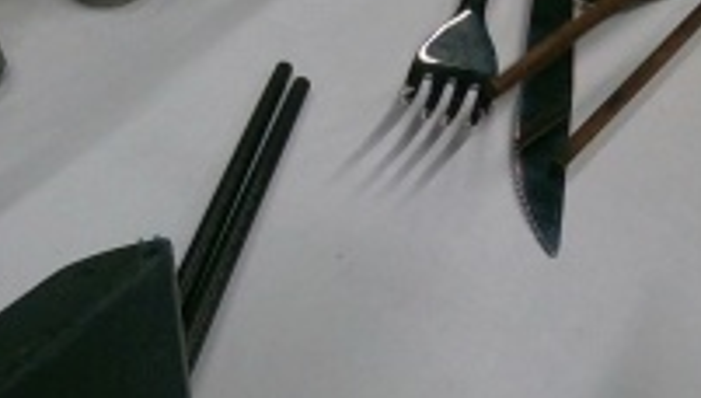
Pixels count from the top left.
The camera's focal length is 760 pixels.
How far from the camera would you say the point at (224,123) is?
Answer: Maybe 19.4 cm.
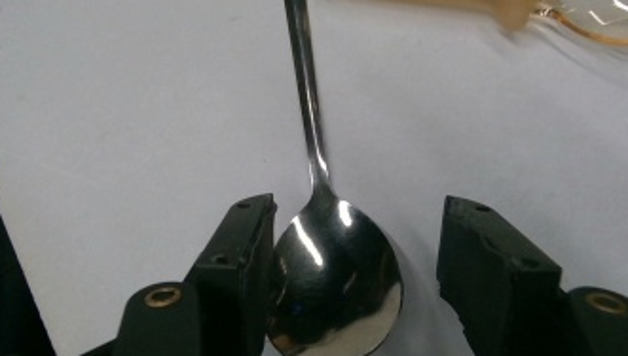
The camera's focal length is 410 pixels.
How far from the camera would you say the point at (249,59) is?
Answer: Maybe 15.3 cm.
